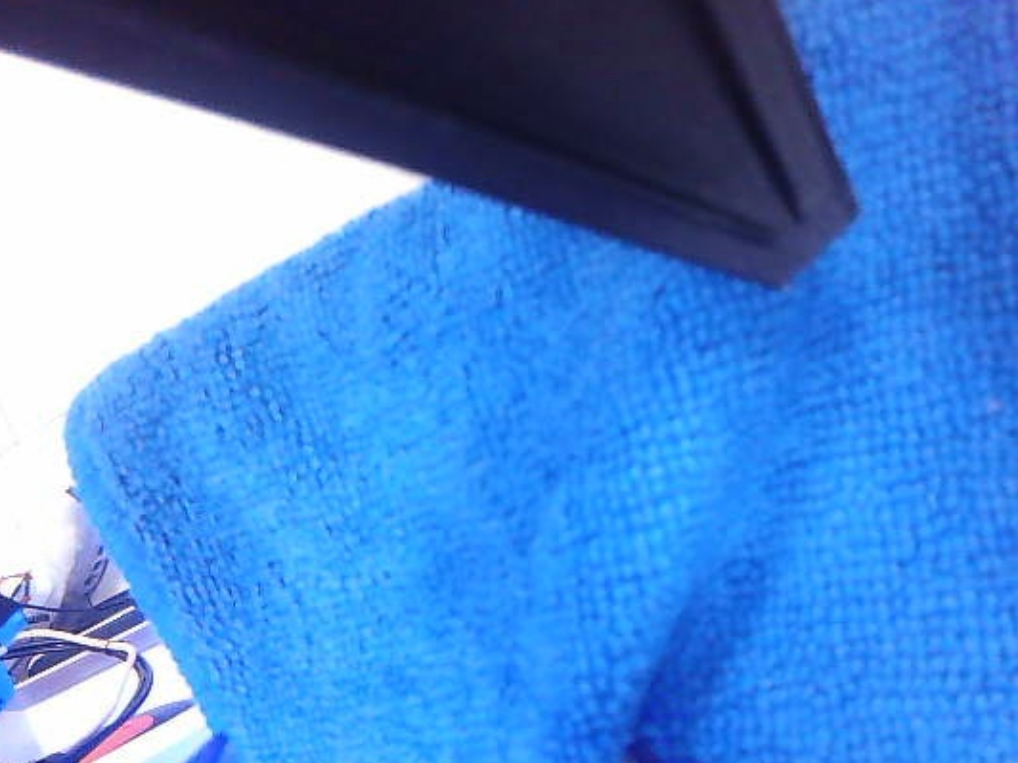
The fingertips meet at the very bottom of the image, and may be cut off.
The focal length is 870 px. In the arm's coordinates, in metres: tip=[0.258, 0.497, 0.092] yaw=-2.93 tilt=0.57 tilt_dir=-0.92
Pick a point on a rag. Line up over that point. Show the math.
Rag: at (649, 524)
Spot straight below the gripper: (460, 705)
Error right in the picture ≈ 0.023 m
Error up in the picture ≈ 0.024 m
Picture right, in the arm's axes = (cos(yaw), sin(yaw)) = (cos(-2.93), sin(-2.93)) = (-0.978, -0.210)
Picture up, in the arm's axes = (-sin(yaw), cos(yaw)) = (0.210, -0.978)
Move = error right × picture right + error up × picture up = 0.023 × (-0.978, -0.210) + 0.024 × (0.210, -0.978) = (-0.017, -0.028) m
Goal = tip + move = (0.258, 0.497) + (-0.017, -0.028) = (0.241, 0.469) m
Length of the move = √((-0.017)² + (-0.028)²) = 0.033 m
Lined up already (within 0.02 m)? 0.033 ≥ 0.02, so no
